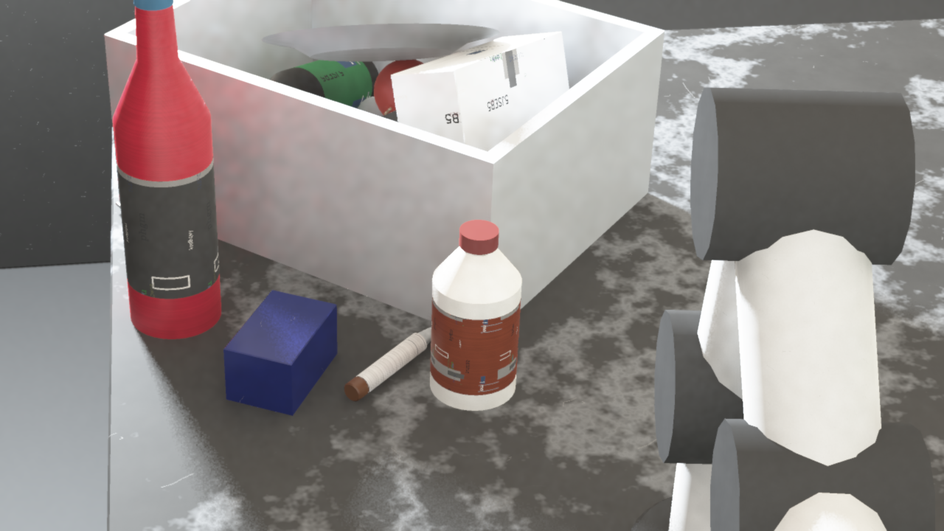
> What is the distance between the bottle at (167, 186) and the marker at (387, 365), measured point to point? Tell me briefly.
approx 0.22 meters
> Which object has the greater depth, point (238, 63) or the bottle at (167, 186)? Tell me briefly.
I think point (238, 63).
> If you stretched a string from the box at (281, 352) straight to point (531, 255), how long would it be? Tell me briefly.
About 0.25 meters apart.
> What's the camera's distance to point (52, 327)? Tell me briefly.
Its depth is about 2.88 meters.
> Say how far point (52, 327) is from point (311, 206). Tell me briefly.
It's about 1.53 meters.
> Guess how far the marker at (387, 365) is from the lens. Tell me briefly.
Its depth is about 1.37 meters.
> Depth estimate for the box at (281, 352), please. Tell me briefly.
Maybe 1.32 meters.
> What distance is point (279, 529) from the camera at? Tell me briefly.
The depth is 1.22 meters.
